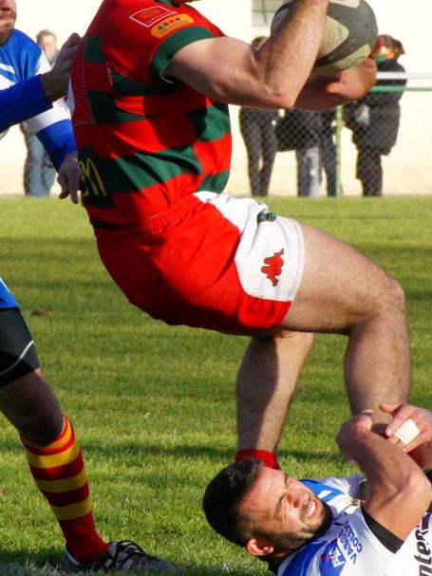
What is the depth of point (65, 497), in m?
17.540
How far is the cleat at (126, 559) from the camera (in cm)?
1760.0
